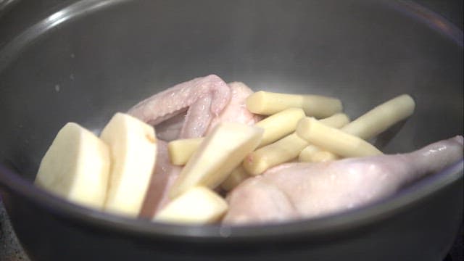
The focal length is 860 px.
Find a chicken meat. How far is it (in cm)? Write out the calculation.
Position in the image: (334, 183)
Edges: (228, 212), (460, 155)
Apparent size = √((460 - 228)² + (212 - 155)²) = 239 px
True size ≈ 16.6 cm
Distance from the camera = focal length · true size / apparent size = 860 · 16.6 / 239 = 59.7 cm
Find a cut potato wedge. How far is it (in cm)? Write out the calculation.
Position in the image: (129, 162)
Edges: (126, 214), (130, 116)
Apparent size = √((130 - 126)² + (214 - 116)²) = 98 px
True size ≈ 6.4 cm
Distance from the camera = focal length · true size / apparent size = 860 · 6.4 / 98 = 56.2 cm
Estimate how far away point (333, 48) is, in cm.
78.2
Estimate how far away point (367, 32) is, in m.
0.757
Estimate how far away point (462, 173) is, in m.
0.537
